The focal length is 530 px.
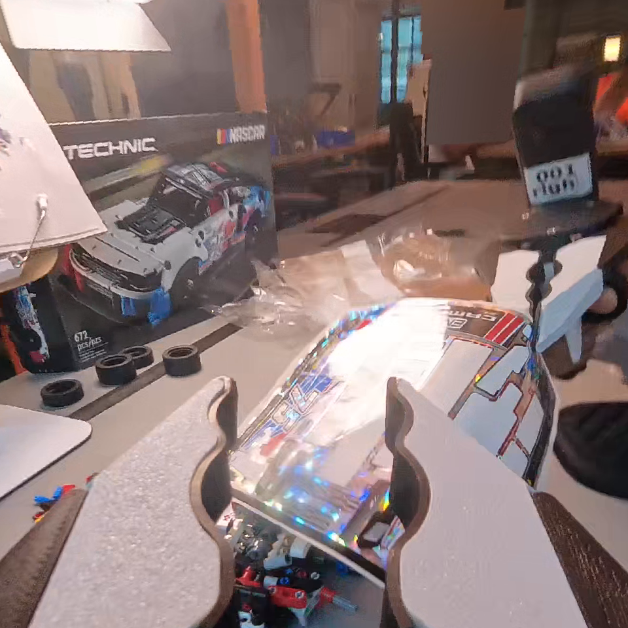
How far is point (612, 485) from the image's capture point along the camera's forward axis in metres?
0.367

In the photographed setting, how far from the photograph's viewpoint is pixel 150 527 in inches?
3.13

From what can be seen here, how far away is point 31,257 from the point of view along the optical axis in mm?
495

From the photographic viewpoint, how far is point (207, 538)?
7.7 centimetres

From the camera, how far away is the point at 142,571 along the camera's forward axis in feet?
0.233

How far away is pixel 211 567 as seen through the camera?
0.235 feet

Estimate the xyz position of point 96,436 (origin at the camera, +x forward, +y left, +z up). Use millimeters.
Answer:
(495, 212, -123)

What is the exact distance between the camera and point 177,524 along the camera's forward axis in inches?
3.15

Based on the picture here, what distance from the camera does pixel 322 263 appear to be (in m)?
0.836

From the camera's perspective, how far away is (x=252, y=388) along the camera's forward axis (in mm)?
574

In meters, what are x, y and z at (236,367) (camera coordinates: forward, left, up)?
(0.635, 0.095, -0.072)
